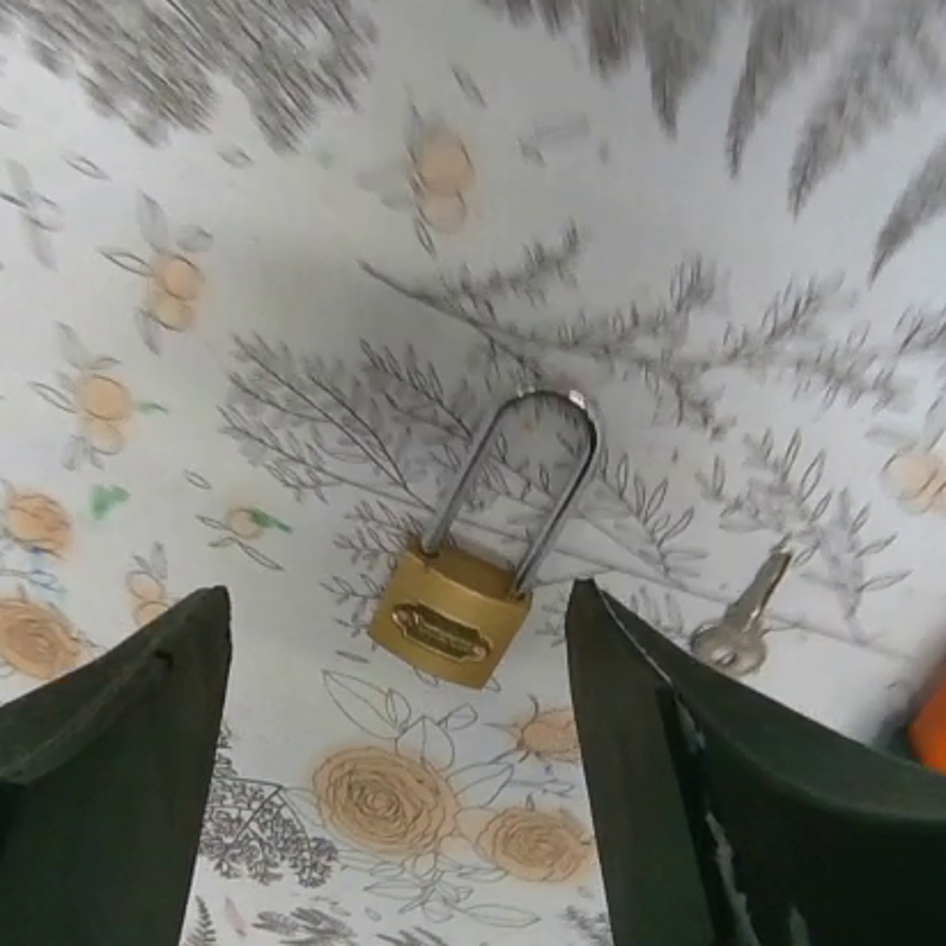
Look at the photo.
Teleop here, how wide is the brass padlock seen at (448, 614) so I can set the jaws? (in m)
About 0.025 meters, judging by the image.
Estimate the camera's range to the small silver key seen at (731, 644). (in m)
Its depth is about 0.196 meters.
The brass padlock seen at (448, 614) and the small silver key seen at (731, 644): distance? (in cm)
The distance is about 6.2 centimeters.
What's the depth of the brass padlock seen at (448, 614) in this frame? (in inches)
About 7.7 inches.
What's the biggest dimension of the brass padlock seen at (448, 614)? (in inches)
It's about 2.7 inches long.
